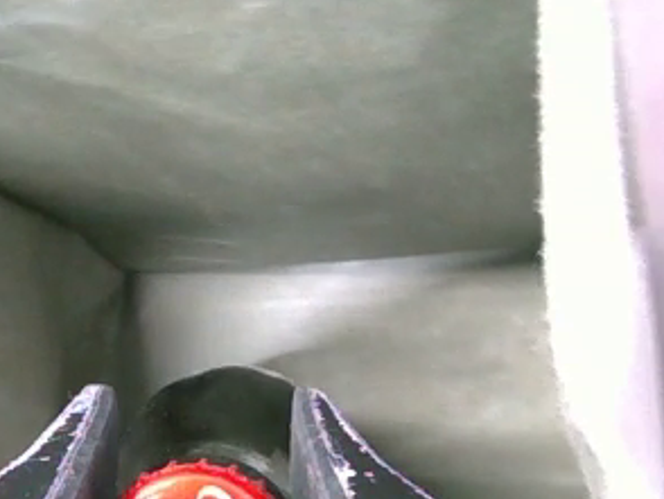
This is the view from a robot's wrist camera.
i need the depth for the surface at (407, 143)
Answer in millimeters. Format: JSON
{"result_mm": 281}
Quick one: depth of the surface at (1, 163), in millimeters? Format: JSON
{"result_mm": 295}
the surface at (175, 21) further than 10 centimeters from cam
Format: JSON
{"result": true}
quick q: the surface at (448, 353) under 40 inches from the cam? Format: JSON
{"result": true}
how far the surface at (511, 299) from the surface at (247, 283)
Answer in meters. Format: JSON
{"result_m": 0.122}
